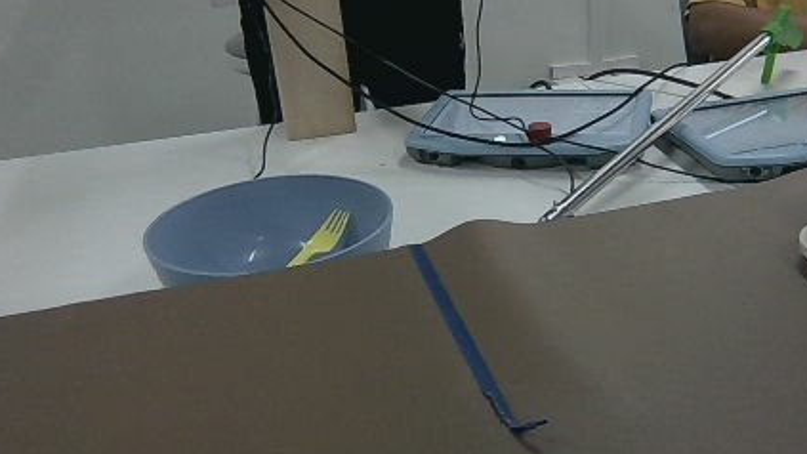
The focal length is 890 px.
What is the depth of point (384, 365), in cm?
50.8
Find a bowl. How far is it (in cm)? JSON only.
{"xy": [243, 227], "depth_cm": 77.6}
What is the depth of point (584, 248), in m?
0.629
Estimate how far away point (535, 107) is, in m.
1.159
